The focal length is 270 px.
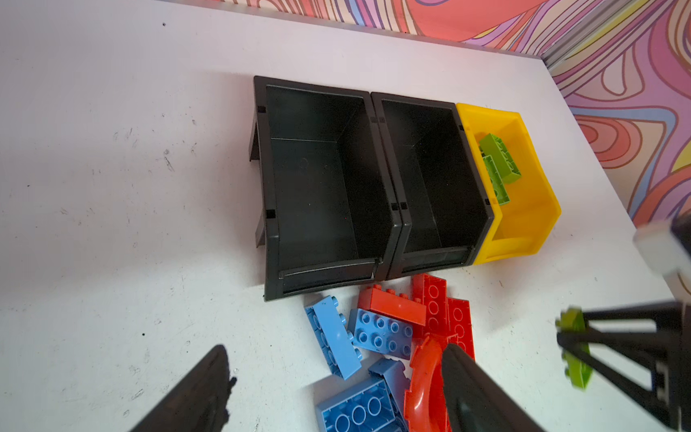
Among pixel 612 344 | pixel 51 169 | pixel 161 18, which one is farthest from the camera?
pixel 161 18

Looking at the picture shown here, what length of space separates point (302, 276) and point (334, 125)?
0.166 meters

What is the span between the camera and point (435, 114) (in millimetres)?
332

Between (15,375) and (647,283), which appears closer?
(15,375)

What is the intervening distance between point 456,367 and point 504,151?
1.244 ft

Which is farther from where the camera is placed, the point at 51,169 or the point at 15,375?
the point at 51,169

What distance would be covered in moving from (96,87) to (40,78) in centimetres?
4.3

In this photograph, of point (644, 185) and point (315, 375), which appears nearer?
point (315, 375)

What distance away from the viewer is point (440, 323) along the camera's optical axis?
302 millimetres

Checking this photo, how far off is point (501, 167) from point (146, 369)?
1.464ft

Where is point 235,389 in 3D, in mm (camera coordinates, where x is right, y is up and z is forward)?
(-93, -136, 229)

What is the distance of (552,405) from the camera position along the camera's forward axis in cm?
34.7

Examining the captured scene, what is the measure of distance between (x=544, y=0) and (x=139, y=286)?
31.46 inches

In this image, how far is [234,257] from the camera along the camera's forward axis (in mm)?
258

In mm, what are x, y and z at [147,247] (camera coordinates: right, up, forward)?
(-174, -25, 233)

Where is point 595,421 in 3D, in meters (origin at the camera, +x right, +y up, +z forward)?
(0.313, -0.242, 0.365)

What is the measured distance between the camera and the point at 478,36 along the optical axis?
0.582 m

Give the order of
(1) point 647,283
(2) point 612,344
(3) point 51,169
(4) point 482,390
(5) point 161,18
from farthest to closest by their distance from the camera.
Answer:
(1) point 647,283
(5) point 161,18
(2) point 612,344
(3) point 51,169
(4) point 482,390

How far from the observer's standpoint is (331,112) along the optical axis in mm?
290

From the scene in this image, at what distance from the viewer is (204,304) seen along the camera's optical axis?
23.7cm

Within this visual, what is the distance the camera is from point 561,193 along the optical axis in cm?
50.3

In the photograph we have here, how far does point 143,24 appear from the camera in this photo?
298 millimetres

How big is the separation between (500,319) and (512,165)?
19.3 cm
